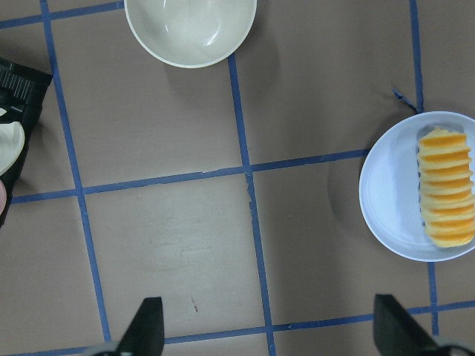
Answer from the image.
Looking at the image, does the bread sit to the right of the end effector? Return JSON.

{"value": true}

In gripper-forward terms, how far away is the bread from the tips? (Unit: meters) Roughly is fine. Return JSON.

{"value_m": 0.28}

